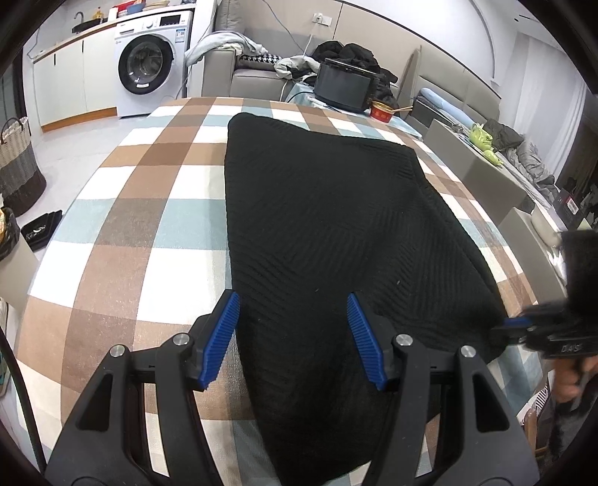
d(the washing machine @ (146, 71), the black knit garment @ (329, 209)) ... 199.0 centimeters
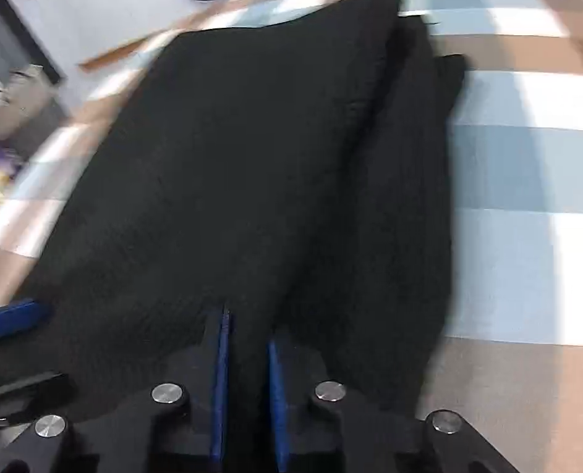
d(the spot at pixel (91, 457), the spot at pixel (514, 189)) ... 20.3 centimeters
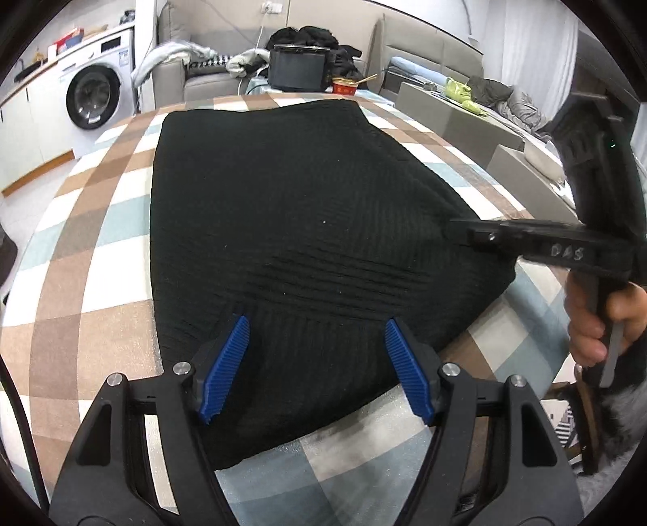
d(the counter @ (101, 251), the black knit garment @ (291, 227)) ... 17.2 centimeters
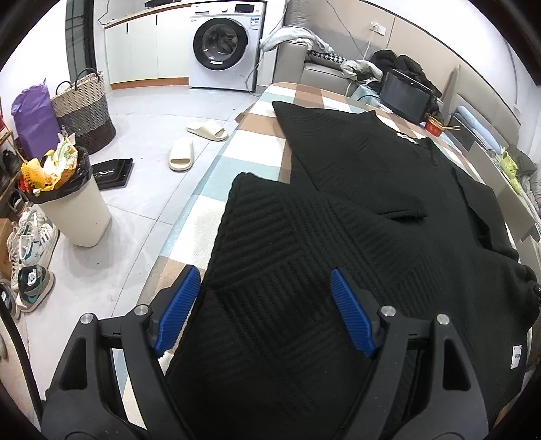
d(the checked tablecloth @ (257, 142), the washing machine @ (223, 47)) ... 182.6 centimeters
